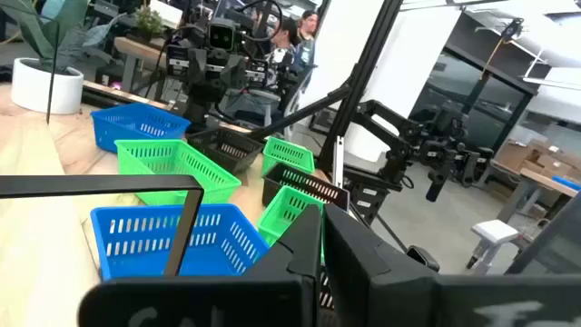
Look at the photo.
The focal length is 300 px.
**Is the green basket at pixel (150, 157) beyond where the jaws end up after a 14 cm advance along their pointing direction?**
Yep

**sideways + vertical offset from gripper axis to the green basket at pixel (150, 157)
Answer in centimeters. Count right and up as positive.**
-23.6, -8.8

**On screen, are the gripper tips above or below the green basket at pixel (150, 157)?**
Below

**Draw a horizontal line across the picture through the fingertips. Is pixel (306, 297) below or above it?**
Below

